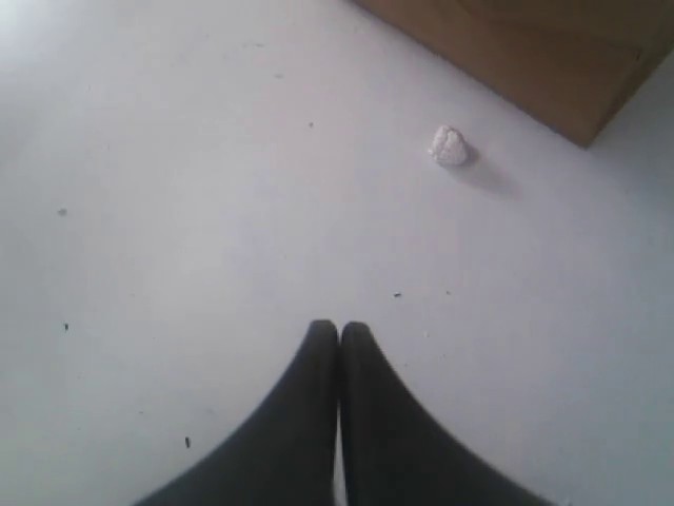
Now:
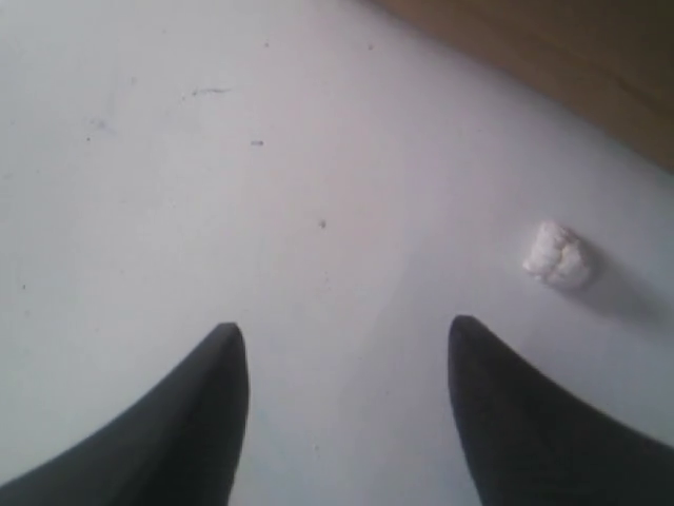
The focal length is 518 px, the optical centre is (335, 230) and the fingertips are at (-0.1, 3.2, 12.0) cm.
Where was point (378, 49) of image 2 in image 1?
[359, 33]
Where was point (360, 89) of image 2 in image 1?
[345, 52]
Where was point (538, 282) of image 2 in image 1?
[435, 161]
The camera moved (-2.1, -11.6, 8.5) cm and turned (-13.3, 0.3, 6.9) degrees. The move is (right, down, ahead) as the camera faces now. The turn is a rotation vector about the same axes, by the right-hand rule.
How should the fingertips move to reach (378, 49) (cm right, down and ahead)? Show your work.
Match in image 1: (359, 33)
Lens distortion: small
Corrected for the turn = (359, 33) rotated by (13.3, -0.3, -6.9) degrees = (324, -122)
Disparity in y = -122 − 49 = -171 px
Pixels from centre = -122 − 230 = -352 px
Depth = (focal length × move down − pixels from centre × move ahead) ÷ disparity = (518 × (-11.6) − (-352) × 8.5) ÷ (-171) = (-6008.8 − (-2992)) ÷ (-171) = -3016.8 ÷ (-171) = 17.6 cm
Right of the camera = (x − centre x) × depth ÷ focal length = (378 − 335) × 17.6 ÷ 518 = 1.5 cm
Down from the camera = (y − centre y) × depth ÷ focal length = (49 − 230) × 17.6 ÷ 518 = -6.1 cm
Offset = (right, down, depth) − fingertips = (1.5, -6.1, 17.6) − (-0.1, 3.2, 12.0) = (1.6, -9.3, 5.6) cm
Would the fingertips close on that exact spot? no
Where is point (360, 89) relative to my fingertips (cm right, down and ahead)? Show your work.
Match in image 1: (345, 52)
Lens distortion: small
Corrected for the turn = (345, 52) rotated by (13.3, -0.3, -6.9) degrees = (311, -96)
Disparity in y = -96 − 89 = -185 px
Pixels from centre = -96 − 230 = -326 px
Depth = (focal length × move down − pixels from centre × move ahead) ÷ disparity = (518 × (-11.6) − (-326) × 8.5) ÷ (-185) = (-6008.8 − (-2771)) ÷ (-185) = -3237.8 ÷ (-185) = 17.5 cm
Right of the camera = (x − centre x) × depth ÷ focal length = (360 − 335) × 17.5 ÷ 518 = 0.8 cm
Down from the camera = (y − centre y) × depth ÷ focal length = (89 − 230) × 17.5 ÷ 518 = -4.8 cm
Offset = (right, down, depth) − fingertips = (0.8, -4.8, 17.5) − (-0.1, 3.2, 12.0) = (0.9, -8.0, 5.5) cm
Would the fingertips close on that exact spot? no
